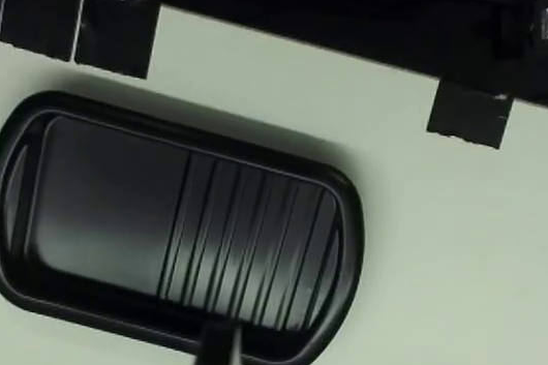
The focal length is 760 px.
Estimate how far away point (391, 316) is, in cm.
54.7
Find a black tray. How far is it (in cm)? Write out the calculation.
Pixel: (170, 223)
Edge pixels: (141, 339), (198, 129)
Size in pixels = √((198 − 141)² + (339 − 129)²) = 218 px
True size ≈ 15.1 cm
Depth = focal length × true size / size in pixels = 760 × 15.1 / 218 = 52.6 cm
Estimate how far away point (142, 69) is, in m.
0.51
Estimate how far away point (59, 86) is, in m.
0.52
